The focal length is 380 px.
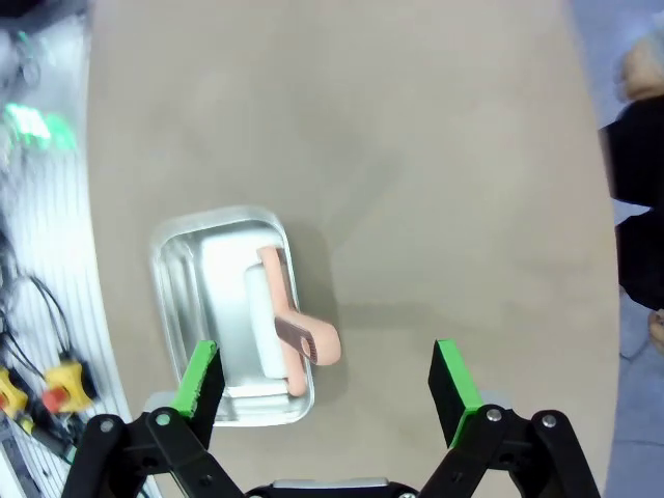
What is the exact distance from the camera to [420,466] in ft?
1.195

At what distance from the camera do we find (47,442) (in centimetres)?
50.8

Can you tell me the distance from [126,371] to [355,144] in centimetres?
36.5

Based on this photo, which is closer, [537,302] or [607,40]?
[537,302]

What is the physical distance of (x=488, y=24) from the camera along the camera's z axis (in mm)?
340

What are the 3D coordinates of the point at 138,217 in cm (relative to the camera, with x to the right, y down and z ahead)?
(-21.5, -4.1, 37.7)

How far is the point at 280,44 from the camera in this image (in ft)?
1.169

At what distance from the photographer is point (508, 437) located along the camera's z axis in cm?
8.9

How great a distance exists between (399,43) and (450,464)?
38.5cm

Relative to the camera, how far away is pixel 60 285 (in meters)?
0.548

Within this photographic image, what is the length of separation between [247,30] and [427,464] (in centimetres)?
51.9

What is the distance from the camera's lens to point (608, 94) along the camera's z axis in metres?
1.097

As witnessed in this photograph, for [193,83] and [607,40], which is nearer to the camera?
[193,83]

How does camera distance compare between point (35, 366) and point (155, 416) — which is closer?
point (155, 416)

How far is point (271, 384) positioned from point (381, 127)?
0.927 ft

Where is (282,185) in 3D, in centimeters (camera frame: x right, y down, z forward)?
(-5.0, -6.8, 36.5)

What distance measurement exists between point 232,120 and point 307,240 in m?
0.148

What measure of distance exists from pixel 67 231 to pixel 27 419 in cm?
42.4

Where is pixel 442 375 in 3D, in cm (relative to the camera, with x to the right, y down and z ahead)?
(3.9, 4.3, 12.5)

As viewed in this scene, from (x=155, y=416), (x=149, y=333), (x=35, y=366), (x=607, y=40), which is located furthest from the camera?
(x=607, y=40)

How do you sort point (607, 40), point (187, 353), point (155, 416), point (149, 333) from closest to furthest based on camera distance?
point (155, 416) → point (187, 353) → point (149, 333) → point (607, 40)

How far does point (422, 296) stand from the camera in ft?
1.180

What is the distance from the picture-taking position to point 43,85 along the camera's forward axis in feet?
1.453
